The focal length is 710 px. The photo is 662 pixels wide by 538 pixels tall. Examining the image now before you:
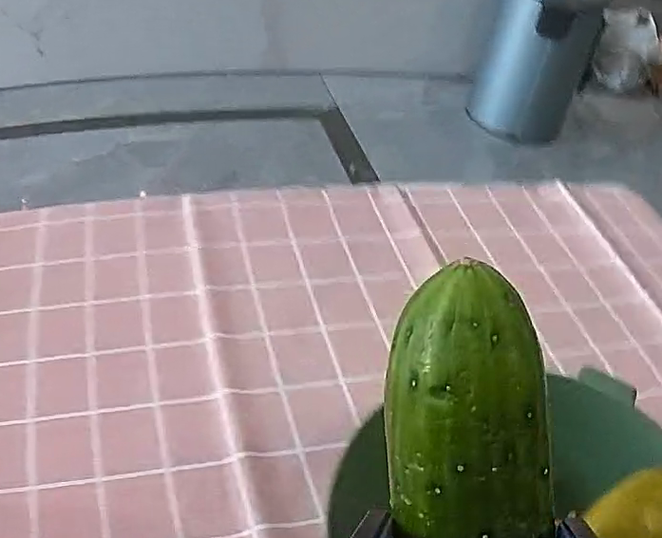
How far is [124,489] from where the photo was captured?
333 mm

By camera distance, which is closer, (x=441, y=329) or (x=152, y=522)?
(x=441, y=329)

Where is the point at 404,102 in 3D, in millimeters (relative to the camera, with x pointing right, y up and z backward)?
(161, 394, -1638)

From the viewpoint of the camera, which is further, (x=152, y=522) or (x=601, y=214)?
(x=601, y=214)

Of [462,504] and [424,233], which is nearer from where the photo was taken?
[462,504]

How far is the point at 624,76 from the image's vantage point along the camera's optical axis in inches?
76.56

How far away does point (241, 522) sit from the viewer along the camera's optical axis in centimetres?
32.7

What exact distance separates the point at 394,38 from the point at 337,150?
0.466 meters

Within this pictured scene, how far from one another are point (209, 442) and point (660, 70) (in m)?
2.092

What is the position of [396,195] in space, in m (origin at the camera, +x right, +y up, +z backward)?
(0.051, 0.058, -0.557)

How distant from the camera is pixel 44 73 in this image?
5.054ft

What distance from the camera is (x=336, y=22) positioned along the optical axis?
1.658 meters

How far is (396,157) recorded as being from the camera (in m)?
1.430

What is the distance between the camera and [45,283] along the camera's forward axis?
44.0 cm

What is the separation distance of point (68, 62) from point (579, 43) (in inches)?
45.93

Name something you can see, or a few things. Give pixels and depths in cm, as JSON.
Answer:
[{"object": "cucumber", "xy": [468, 450], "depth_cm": 12.2}]

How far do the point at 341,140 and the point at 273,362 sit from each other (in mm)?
1101

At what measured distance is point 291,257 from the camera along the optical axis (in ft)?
1.589
